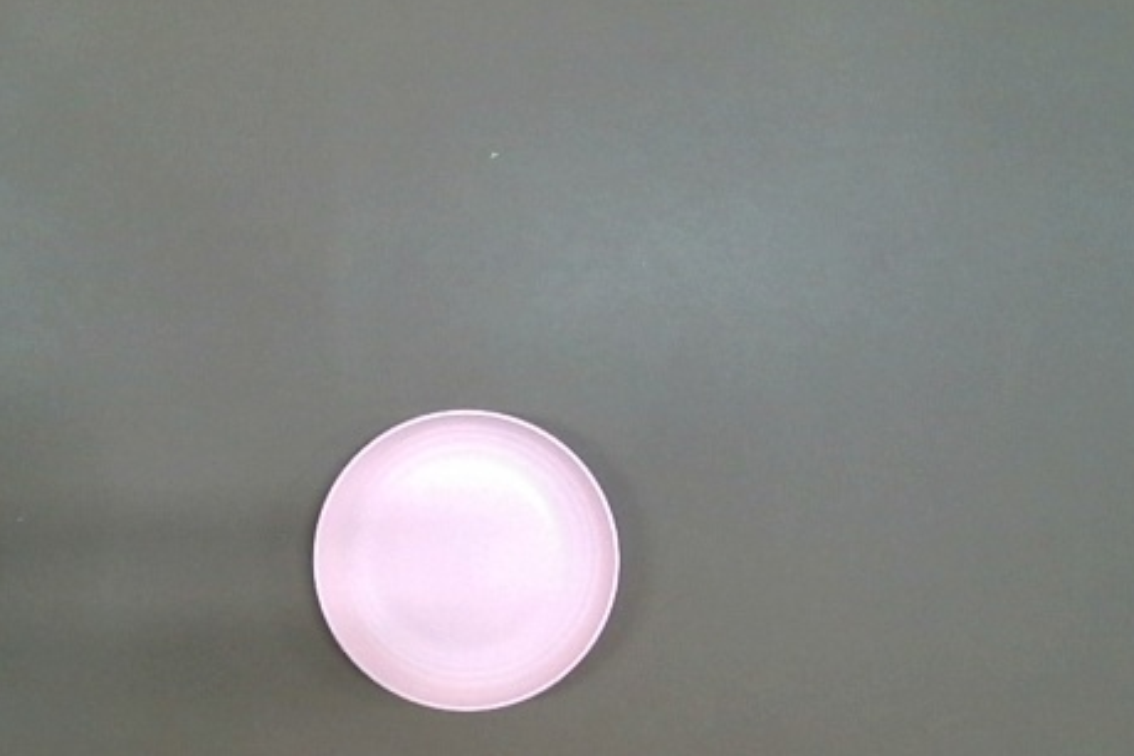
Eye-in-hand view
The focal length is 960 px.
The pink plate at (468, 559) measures 7.9 inches across.
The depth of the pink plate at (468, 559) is 25.0 inches.
